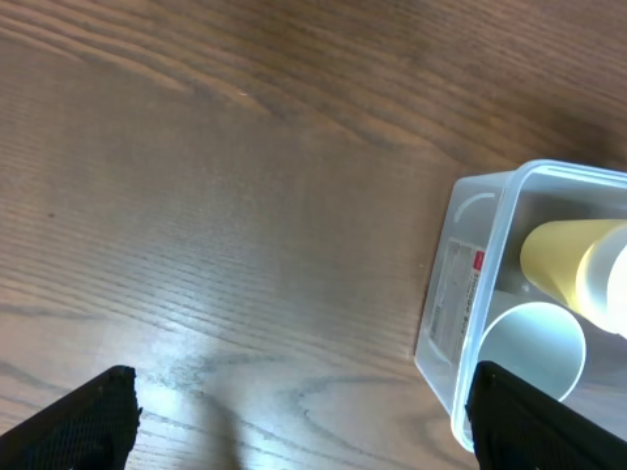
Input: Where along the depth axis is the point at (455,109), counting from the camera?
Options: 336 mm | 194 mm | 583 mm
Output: 336 mm
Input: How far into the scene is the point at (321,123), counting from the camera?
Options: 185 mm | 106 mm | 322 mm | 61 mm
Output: 322 mm
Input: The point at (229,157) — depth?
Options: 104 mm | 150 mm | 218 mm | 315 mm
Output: 315 mm
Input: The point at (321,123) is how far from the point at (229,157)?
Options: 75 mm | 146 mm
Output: 75 mm
